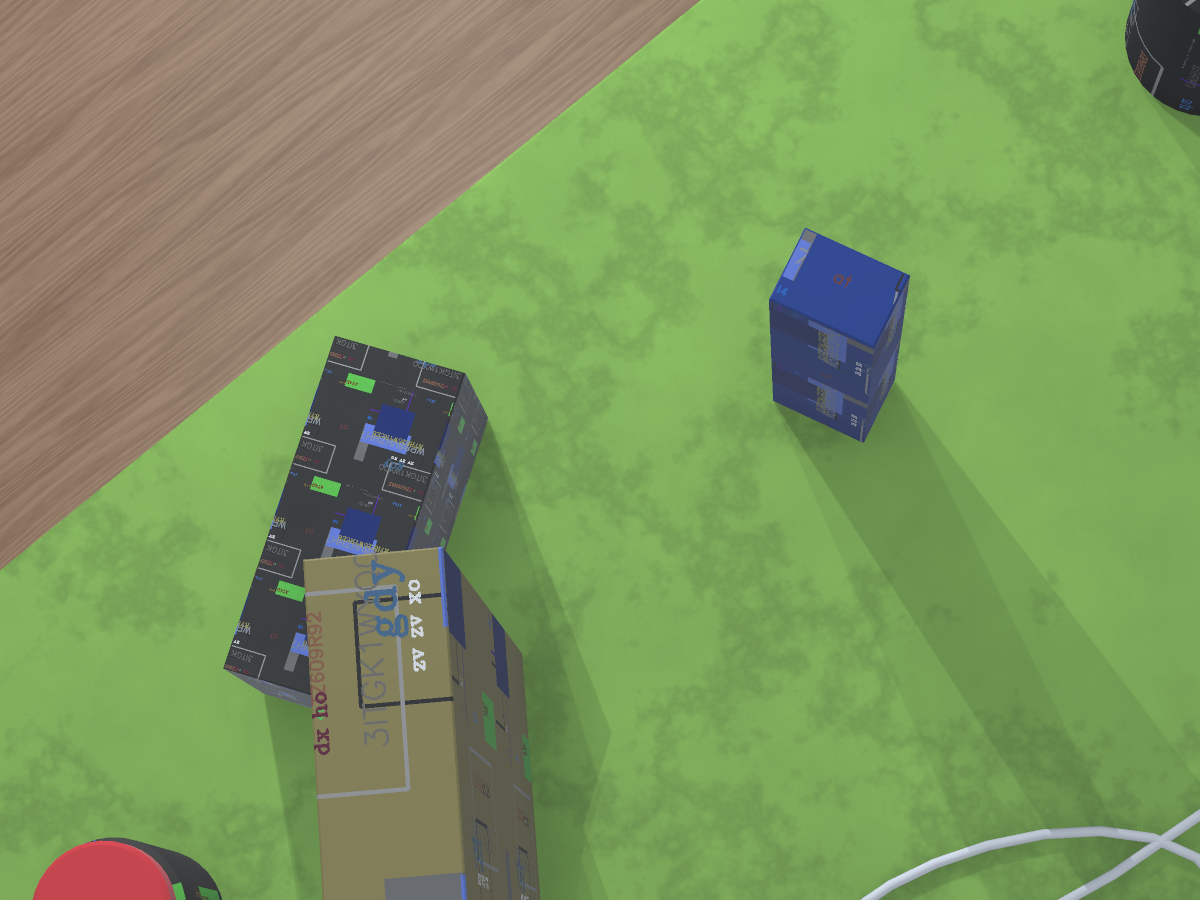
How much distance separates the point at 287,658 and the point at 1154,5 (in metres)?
0.503

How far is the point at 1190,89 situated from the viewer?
1.308 m

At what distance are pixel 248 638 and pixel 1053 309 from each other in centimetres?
42.5

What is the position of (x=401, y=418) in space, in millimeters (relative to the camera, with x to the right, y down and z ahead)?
(-91, -14, 1243)

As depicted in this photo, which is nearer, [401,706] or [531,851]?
[401,706]

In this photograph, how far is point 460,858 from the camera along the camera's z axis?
39.16 inches

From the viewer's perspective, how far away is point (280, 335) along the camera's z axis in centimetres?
223.4

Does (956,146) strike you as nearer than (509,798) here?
No

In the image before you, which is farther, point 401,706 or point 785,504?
point 785,504

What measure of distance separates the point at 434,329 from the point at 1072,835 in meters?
0.397

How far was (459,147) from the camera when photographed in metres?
2.257

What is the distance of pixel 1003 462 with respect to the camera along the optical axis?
4.316 feet

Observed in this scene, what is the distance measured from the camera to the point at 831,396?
1.260 metres

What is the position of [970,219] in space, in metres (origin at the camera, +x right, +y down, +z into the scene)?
(0.184, -0.114, 1.342)

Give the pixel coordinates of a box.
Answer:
(836,334)

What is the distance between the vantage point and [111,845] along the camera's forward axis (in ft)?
3.931

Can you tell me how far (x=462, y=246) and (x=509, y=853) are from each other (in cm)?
34.0

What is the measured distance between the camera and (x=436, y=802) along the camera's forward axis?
1.000 metres
